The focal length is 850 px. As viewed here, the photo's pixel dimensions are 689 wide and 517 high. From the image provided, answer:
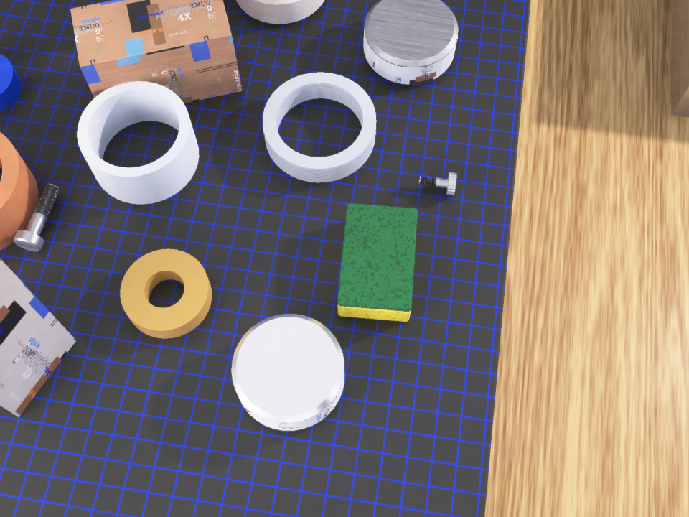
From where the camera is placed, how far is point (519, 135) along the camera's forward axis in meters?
1.59

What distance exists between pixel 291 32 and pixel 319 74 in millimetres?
75

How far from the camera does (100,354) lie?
0.67 metres

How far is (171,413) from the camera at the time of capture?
654 mm

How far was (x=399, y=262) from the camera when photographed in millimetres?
672

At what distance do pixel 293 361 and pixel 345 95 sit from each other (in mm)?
255

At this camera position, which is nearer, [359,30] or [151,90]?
[151,90]

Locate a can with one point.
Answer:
[410, 39]

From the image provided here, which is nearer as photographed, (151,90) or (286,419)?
(286,419)

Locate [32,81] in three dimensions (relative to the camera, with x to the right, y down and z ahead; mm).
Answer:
(-287, -163, 779)

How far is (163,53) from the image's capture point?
2.294ft

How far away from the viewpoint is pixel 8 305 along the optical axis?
56.3 centimetres

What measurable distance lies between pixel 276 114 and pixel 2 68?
0.25m

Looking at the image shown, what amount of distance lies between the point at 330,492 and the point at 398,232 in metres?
0.21

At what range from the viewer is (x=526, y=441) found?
4.468 feet

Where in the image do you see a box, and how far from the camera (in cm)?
(158, 46), 69.5 cm

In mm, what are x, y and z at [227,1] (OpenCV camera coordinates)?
(-112, -247, 815)

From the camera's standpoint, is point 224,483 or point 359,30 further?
point 359,30

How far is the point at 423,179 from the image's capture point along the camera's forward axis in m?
0.72
